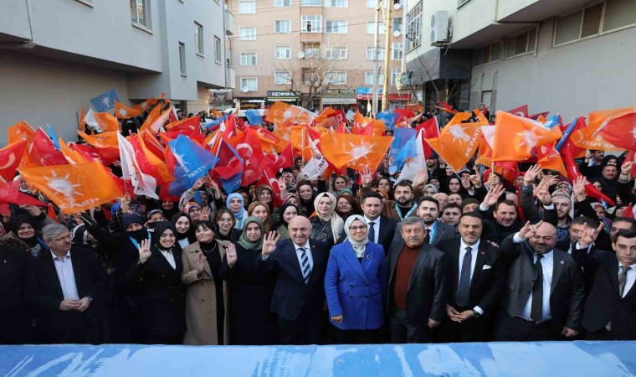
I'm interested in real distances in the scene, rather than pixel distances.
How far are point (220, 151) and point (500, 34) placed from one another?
46.7 feet

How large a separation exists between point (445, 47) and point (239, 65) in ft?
97.6

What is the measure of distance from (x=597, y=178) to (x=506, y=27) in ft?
34.7

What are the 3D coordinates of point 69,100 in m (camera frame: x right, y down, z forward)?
(-7.84, -2.78, 13.19)

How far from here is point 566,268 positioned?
335 cm

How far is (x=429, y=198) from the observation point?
4383 millimetres

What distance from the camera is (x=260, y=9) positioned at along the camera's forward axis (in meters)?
44.1

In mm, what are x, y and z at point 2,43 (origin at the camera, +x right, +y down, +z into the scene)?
(-6794, -3122, 9008)

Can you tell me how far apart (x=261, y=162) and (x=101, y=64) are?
9.87 metres

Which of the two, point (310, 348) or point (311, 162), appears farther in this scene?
point (311, 162)

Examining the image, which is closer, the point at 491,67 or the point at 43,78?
the point at 43,78

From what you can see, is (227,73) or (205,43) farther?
(227,73)

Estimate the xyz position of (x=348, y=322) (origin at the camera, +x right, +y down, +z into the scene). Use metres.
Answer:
(0.27, 1.20, 3.77)

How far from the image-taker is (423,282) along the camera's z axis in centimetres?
354

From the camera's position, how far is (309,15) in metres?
44.2

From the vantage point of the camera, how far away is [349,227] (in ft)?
12.4

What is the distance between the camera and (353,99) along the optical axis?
44000 mm

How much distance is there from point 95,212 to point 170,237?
218 cm

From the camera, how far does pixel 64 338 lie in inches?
147

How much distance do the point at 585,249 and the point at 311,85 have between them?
119 feet

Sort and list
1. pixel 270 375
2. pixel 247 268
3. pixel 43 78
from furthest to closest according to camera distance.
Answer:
pixel 43 78 > pixel 247 268 > pixel 270 375

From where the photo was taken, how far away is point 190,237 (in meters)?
4.56

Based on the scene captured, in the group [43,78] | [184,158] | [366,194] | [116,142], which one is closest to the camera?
[366,194]
